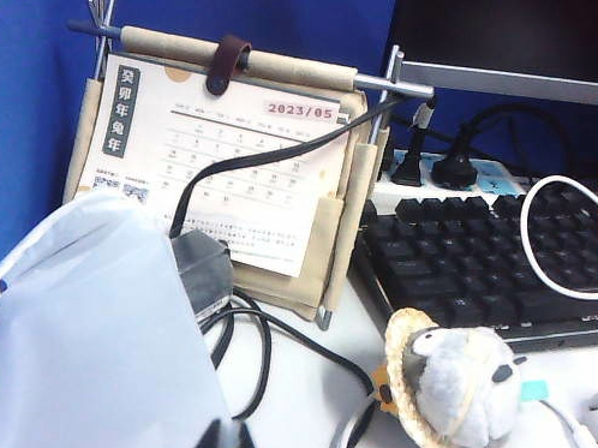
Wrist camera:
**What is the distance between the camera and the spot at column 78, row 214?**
32.1 centimetres

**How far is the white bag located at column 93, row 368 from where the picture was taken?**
23.4 centimetres

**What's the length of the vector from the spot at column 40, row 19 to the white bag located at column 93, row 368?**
22.6 centimetres

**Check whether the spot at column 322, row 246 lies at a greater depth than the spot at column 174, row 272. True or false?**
true

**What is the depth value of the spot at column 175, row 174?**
35.5 centimetres

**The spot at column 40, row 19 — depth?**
33.4 centimetres

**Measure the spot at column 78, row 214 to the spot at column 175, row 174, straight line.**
6.6 centimetres

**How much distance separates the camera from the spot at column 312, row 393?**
30.9 centimetres

